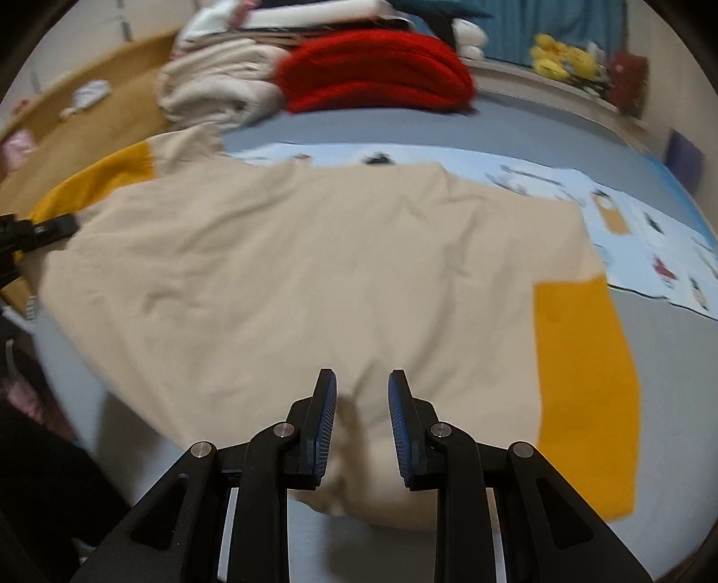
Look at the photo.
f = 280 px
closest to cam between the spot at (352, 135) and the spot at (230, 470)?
The spot at (230, 470).
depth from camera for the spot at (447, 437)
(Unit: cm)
Approx. 7.4 centimeters.
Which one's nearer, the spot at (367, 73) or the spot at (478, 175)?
The spot at (478, 175).
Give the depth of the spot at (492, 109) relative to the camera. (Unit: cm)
Approx. 66.0 centimeters.
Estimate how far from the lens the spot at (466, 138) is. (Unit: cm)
Approx. 51.1 centimeters.
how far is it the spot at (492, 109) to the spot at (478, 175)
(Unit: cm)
Approx. 53.3 centimeters.
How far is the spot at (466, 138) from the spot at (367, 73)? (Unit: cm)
Approx. 34.6 centimeters.
